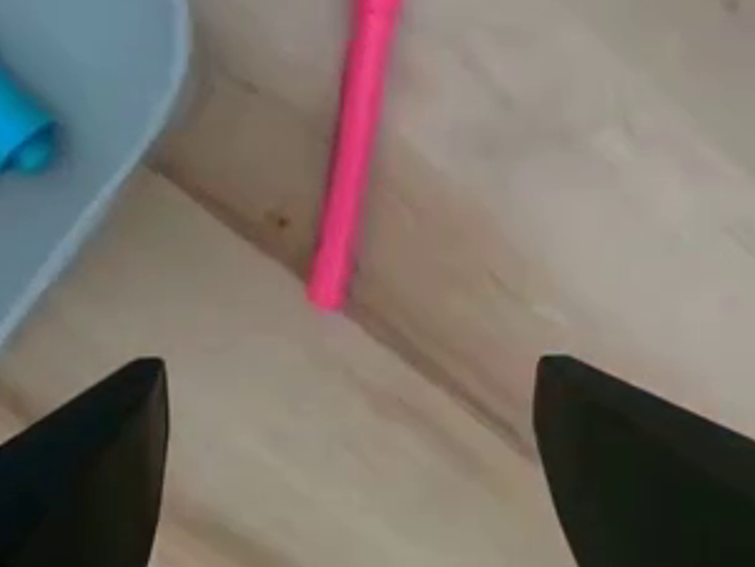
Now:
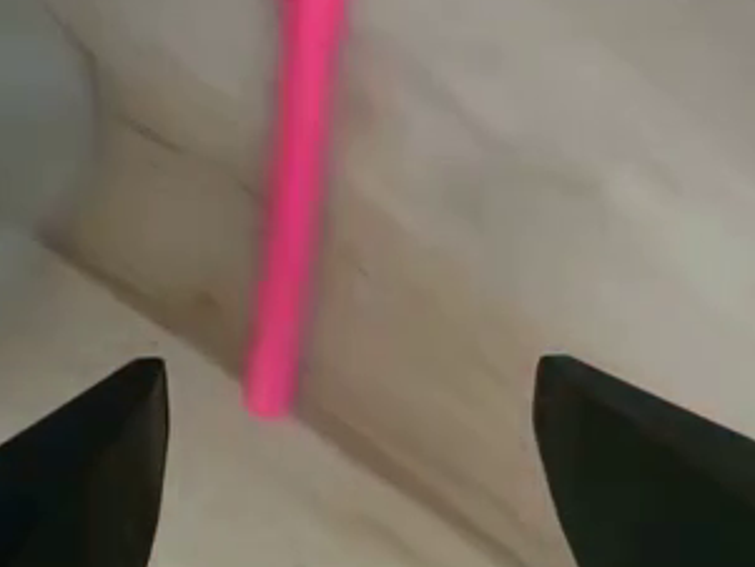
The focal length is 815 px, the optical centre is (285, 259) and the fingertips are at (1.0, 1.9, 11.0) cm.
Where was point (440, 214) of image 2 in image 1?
[464, 156]
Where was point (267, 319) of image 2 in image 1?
[328, 236]
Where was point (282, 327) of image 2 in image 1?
[339, 242]
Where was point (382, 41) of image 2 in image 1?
[424, 17]
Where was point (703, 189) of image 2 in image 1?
[669, 145]
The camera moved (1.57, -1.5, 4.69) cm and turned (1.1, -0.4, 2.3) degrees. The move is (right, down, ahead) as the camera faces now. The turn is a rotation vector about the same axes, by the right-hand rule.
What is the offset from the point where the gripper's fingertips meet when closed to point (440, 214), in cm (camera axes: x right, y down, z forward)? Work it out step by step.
Same point in image 1: (464, 156)
Lens distortion: small
Without the rotation = (464, 156) rotated by (-1.1, 0.4, -2.3) degrees = (466, 165)
Parallax in y = 165 - 214 = -49 px
Pixels from centre = 165 - 259 = -94 px
Depth = (focal length · move down - pixels from centre · move ahead) / parallax = (815 · (-1.5) - (-94) · 4.69) / (-49) = (-1222.5 - (-440.86)) / (-49) = -781.64 / (-49) = 16.0 cm
Right of the camera = (x - centre x) · depth / focal length = (440 - 285) · 16.0 / 815 = 3.0 cm
Down from the camera = (y - centre y) · depth / focal length = (214 - 259) · 16.0 / 815 = -0.9 cm
Offset = (right, down, depth) - fingertips = (3.0, -0.9, 16.0) - (1.0, 1.9, 11.0) = (2.0, -2.8, 5.0) cm
Between the fingers? no
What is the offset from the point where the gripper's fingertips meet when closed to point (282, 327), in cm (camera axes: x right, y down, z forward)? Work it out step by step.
Same point in image 1: (339, 242)
Lens distortion: small
Without the rotation = (339, 242) rotated by (-1.1, 0.4, -2.3) degrees = (344, 255)
Parallax in y = 255 - 327 = -72 px
Pixels from centre = 255 - 259 = -4 px
Depth = (focal length · move down - pixels from centre · move ahead) / parallax = (815 · (-1.5) - (-4) · 4.69) / (-72) = (-1222.5 - (-18.76)) / (-72) = -1203.74 / (-72) = 16.7 cm
Right of the camera = (x - centre x) · depth / focal length = (282 - 285) · 16.7 / 815 = -0.1 cm
Down from the camera = (y - centre y) · depth / focal length = (327 - 259) · 16.7 / 815 = 1.4 cm
Offset = (right, down, depth) - fingertips = (-0.1, 1.4, 16.7) - (1.0, 1.9, 11.0) = (-1.1, -0.5, 5.7) cm
Between the fingers? no
